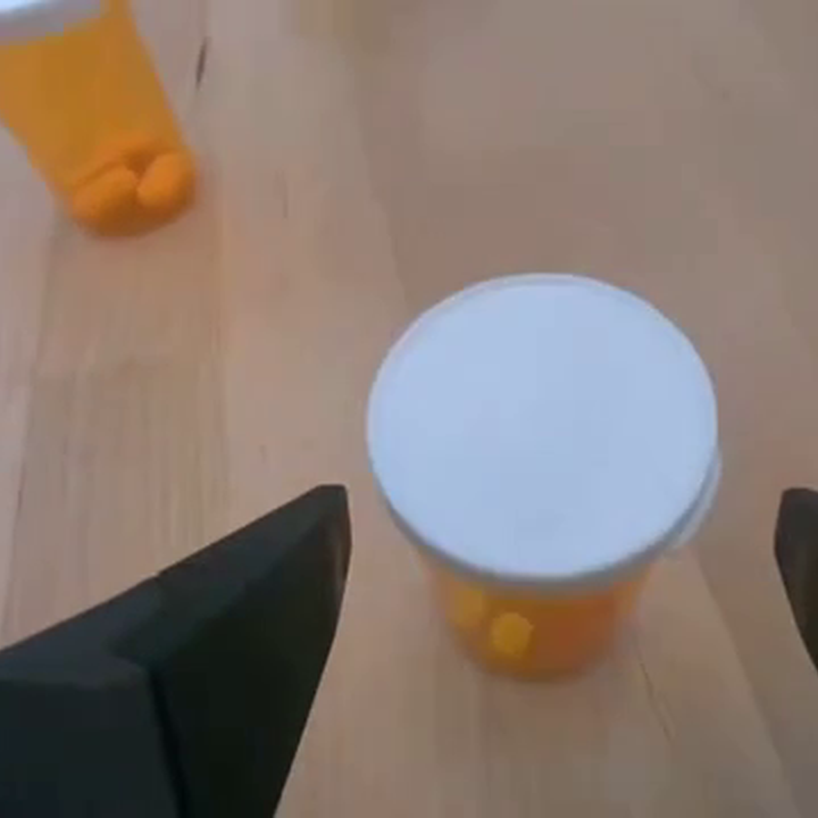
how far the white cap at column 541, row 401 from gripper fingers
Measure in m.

0.024 m.

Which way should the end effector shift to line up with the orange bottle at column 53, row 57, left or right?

Left.

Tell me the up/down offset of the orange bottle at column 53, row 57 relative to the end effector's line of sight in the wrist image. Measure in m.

0.073 m up.

